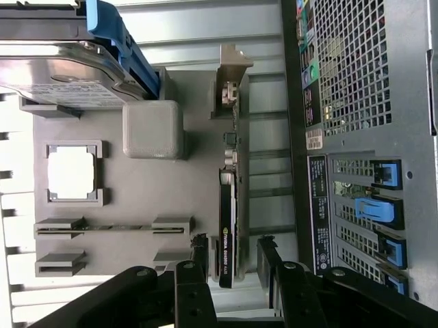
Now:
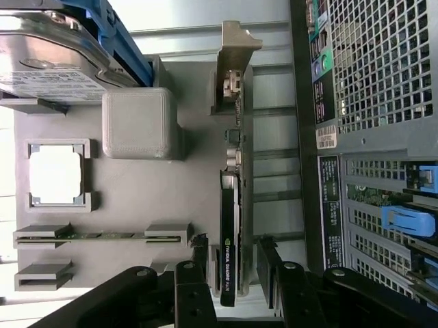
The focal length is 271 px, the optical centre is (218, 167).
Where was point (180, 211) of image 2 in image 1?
[183, 206]
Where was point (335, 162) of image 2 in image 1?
[323, 161]
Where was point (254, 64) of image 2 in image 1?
[250, 72]
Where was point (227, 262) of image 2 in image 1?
[225, 248]
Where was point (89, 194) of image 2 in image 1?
[101, 190]
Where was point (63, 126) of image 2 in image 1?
[77, 129]
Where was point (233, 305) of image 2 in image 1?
[230, 287]
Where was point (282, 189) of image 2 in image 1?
[276, 186]
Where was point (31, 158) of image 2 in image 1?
[49, 158]
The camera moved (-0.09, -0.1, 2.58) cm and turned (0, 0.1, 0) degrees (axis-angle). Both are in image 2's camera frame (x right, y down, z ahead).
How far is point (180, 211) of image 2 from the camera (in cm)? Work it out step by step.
In image 1: (183, 206)
Lens distortion: small
With the camera's turn undone = (183, 206) rotated by (0, -0.1, 0) degrees = (183, 206)
Parallax in y = 206 - 211 = -5 px, too small to triangulate
Depth ~ 24.8 cm
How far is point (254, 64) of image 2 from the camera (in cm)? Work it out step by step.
In image 1: (250, 72)
Lens distortion: small
With the camera's turn undone = (250, 72) rotated by (0, -0.1, 0) degrees = (250, 72)
Parallax in y = 72 - 64 = 8 px, too small to triangulate
Depth ~ 25.1 cm
